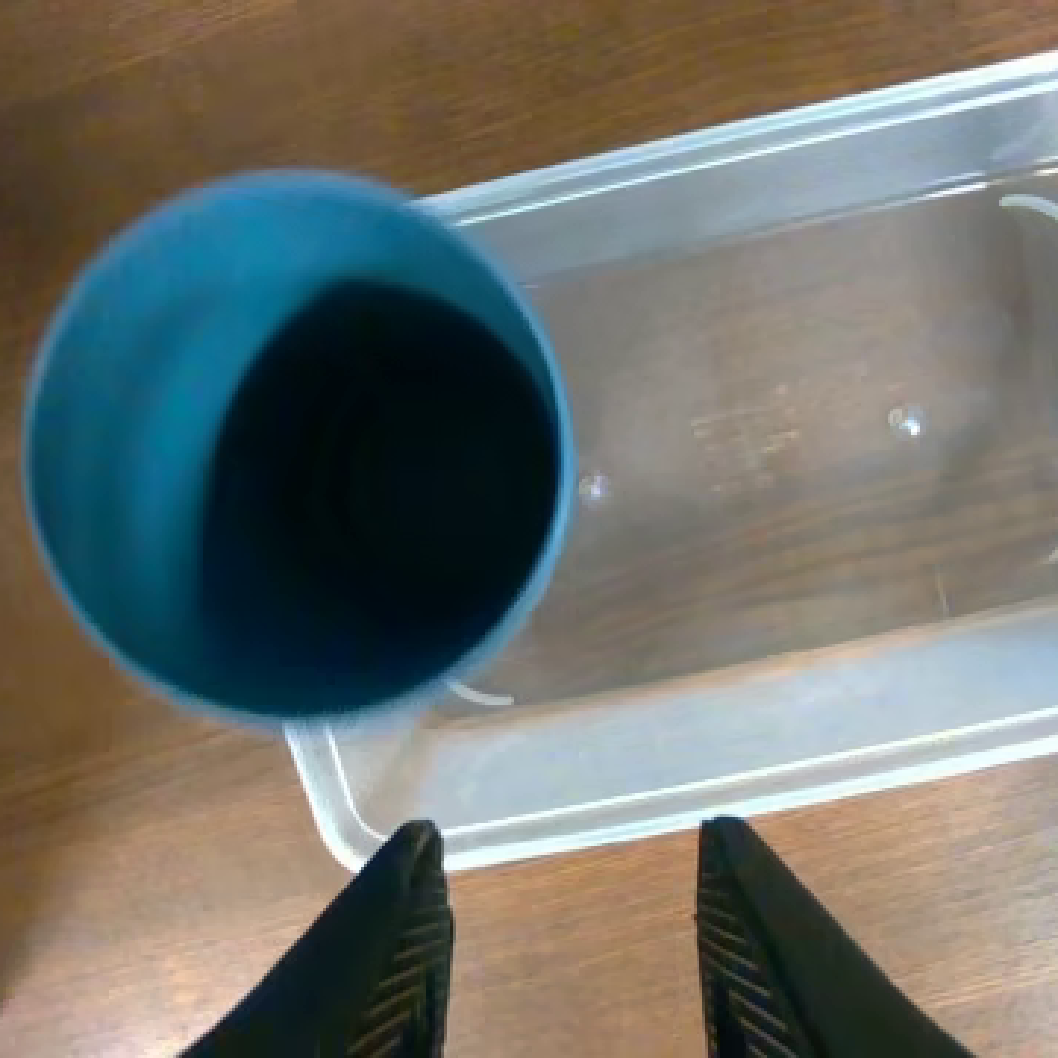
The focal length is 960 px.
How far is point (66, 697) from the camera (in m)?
0.38
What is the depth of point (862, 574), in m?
0.36
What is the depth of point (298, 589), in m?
0.25
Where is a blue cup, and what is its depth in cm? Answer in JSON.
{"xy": [301, 424], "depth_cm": 27.3}
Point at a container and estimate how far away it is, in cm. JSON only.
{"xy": [994, 504], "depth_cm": 35.9}
